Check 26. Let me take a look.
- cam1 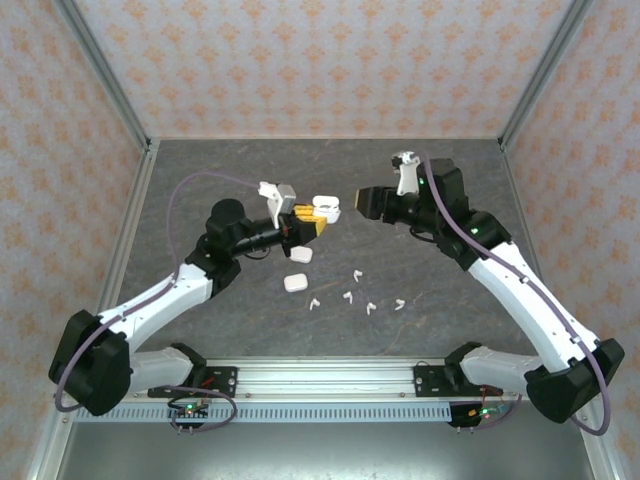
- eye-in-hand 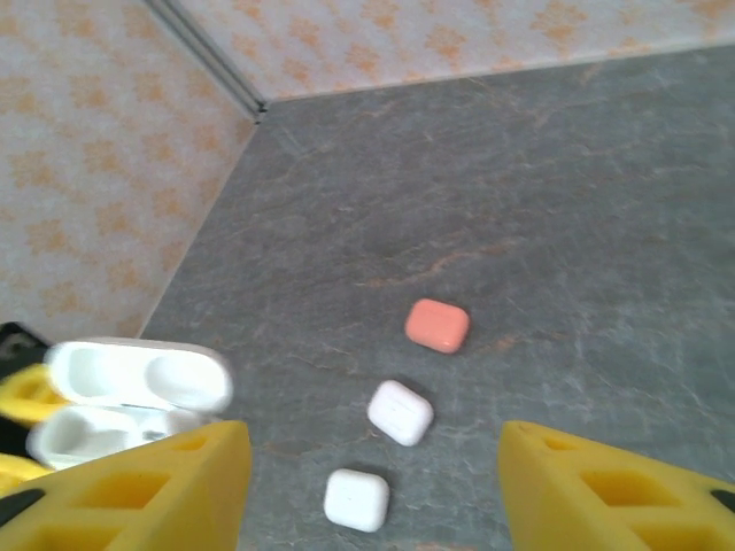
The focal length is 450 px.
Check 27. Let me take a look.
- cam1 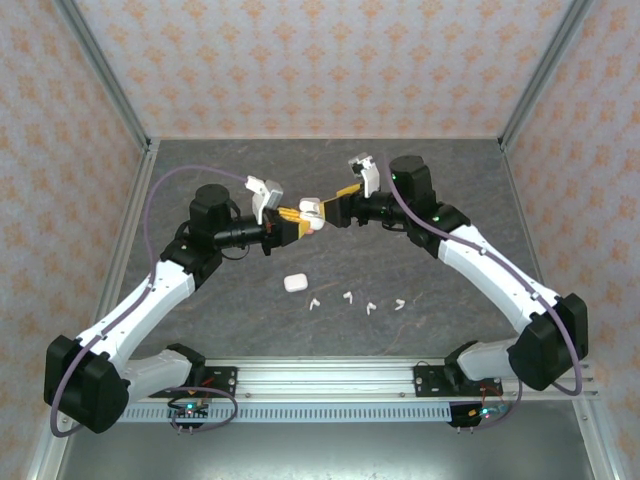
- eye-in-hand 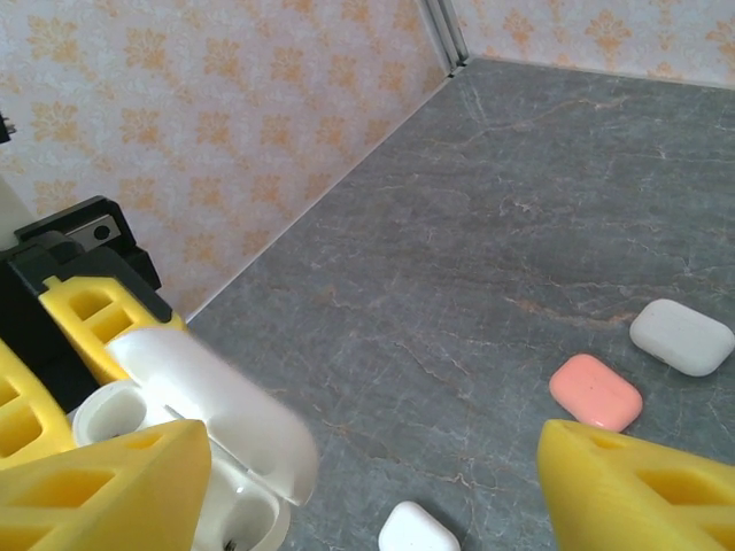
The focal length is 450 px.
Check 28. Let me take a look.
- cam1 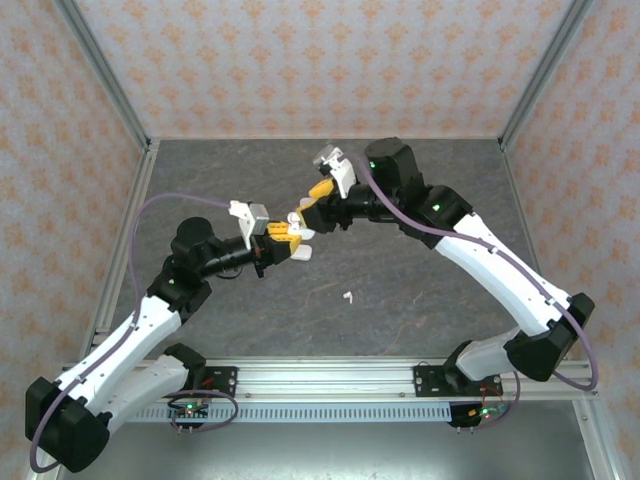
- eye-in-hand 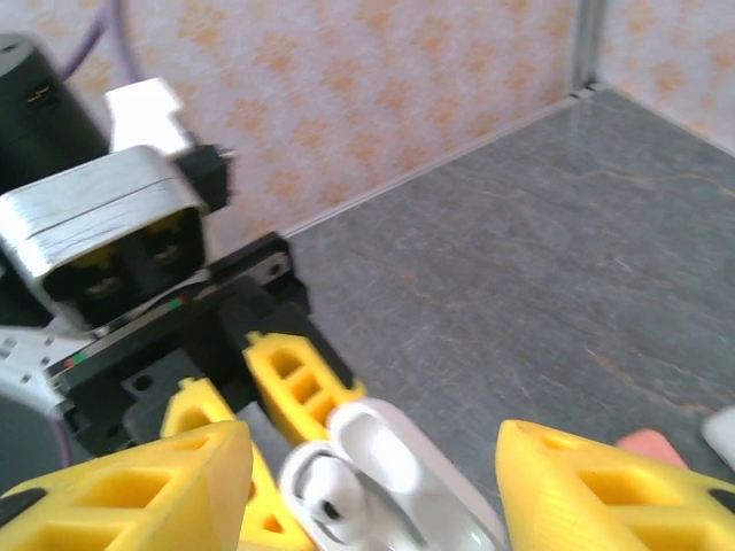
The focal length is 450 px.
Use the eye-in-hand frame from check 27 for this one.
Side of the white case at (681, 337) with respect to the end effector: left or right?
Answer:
Easy: right.
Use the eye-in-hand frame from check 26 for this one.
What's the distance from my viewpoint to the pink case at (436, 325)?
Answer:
I'd estimate 16.6in.
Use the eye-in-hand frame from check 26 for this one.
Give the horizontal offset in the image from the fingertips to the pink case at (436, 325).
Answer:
I'd say 2.4in right.
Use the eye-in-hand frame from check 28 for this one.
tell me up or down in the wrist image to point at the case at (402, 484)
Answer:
Down from the camera's view.
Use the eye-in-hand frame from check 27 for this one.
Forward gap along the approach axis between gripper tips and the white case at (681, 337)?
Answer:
Looks like 7.7in.
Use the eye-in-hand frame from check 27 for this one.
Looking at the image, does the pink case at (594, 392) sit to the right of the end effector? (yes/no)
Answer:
yes
